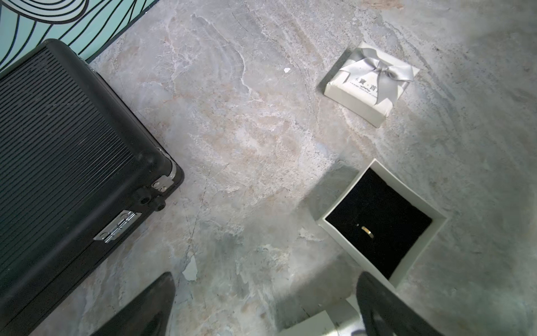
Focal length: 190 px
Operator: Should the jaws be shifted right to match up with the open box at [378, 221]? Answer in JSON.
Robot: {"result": true}
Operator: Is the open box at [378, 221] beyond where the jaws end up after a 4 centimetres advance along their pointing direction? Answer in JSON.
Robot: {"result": true}
